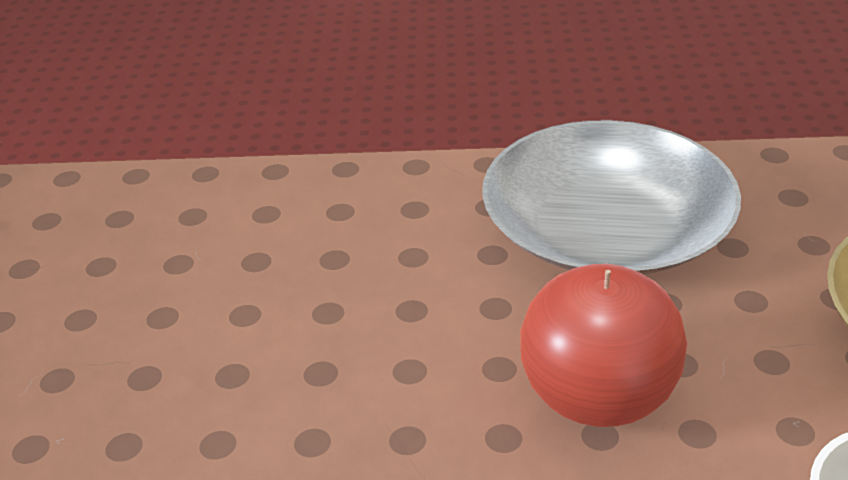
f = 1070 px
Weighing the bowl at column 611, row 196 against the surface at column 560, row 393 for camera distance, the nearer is the surface at column 560, row 393.
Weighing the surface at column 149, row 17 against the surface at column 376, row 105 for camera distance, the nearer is the surface at column 376, row 105.
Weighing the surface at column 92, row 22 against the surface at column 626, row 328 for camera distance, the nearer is the surface at column 626, row 328.
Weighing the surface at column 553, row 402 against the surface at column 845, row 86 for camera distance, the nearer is the surface at column 553, row 402.
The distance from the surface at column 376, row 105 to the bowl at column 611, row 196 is 1.40 meters.
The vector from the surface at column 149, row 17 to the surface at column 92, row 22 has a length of 0.13 meters.
